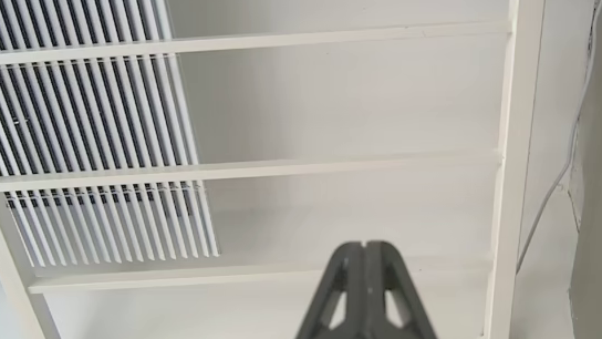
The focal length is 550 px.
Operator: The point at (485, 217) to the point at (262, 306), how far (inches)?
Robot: 19.3
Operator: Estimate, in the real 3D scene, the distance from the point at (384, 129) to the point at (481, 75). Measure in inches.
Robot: 8.2
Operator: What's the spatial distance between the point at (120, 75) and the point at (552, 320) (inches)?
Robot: 35.1
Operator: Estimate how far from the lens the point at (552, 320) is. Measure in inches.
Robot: 39.7
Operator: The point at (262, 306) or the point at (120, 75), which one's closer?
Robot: point at (120, 75)
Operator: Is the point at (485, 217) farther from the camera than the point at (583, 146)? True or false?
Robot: True
